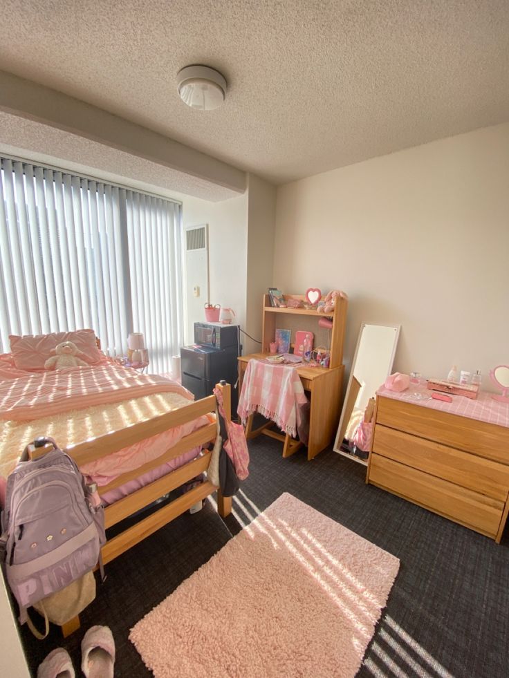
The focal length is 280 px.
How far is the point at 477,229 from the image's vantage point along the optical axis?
1924 mm

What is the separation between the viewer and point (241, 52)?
129cm

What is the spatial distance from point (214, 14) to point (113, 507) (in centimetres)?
208

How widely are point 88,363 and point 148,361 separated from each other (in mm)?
708

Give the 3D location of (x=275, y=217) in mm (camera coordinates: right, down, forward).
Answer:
(227, -1308, 3014)

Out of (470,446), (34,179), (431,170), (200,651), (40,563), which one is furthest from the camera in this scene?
(34,179)

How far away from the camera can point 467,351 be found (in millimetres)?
2031

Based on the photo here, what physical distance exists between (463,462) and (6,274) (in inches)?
146

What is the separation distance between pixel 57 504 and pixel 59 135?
2030 millimetres

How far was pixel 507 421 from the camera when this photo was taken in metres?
1.54

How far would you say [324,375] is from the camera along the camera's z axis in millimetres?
2330

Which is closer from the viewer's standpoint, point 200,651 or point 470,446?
point 200,651

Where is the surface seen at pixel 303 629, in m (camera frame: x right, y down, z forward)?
(0.21, 1.25, 1.21)

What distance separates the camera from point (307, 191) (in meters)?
2.73

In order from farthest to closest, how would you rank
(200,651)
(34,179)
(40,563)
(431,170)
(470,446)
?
(34,179)
(431,170)
(470,446)
(200,651)
(40,563)

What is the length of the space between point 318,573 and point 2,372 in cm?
260

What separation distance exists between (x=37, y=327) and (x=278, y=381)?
90.5 inches

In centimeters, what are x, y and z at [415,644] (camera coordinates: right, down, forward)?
(67, 127, 117)

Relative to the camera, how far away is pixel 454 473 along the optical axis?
1707 millimetres

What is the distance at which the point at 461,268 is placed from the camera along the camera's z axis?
2006 millimetres

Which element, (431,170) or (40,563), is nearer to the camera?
(40,563)

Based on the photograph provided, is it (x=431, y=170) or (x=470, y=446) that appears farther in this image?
(x=431, y=170)

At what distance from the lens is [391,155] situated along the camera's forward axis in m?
2.22
